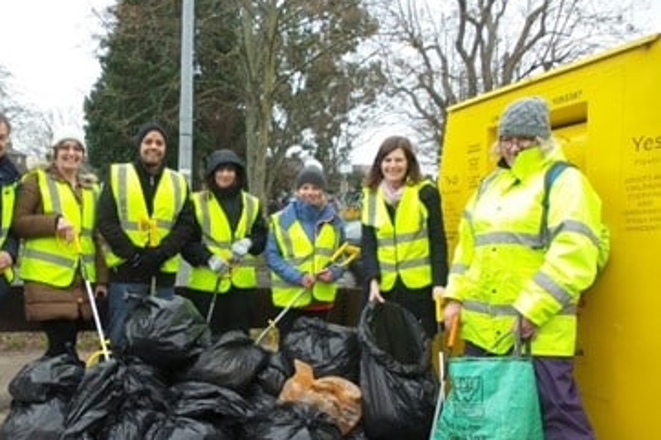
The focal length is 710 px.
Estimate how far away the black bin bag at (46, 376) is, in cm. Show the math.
Opposite edges: (8, 384), (83, 376)
Real size: about 37.4 cm
Size in pixels = sqrt((83 - 8)^2 + (384 - 376)^2) = 75 px
Distance = focal length * real size / size in pixels = 710 * 37.4 / 75 = 354.1 cm
